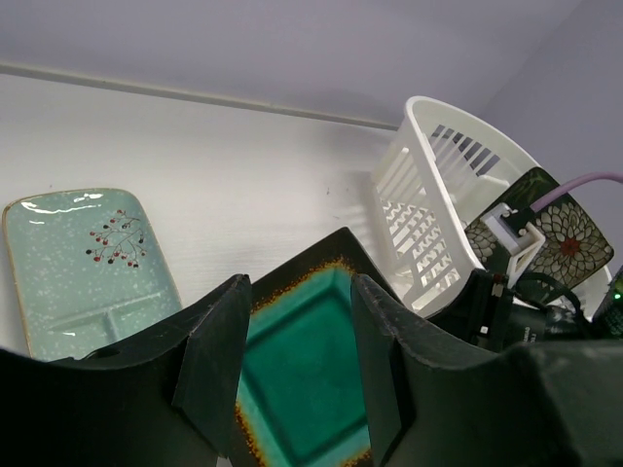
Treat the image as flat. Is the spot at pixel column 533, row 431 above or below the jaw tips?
In the image, the spot at pixel column 533, row 431 is below the jaw tips.

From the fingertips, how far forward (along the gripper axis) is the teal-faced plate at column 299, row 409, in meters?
0.016 meters.

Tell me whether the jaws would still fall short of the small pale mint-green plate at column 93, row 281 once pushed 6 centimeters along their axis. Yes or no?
Yes

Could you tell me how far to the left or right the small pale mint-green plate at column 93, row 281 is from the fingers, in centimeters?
Close to 22.0 centimeters to the left.

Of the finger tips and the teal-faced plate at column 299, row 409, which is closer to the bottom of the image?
The teal-faced plate at column 299, row 409 is nearer the bottom of the image than the finger tips.

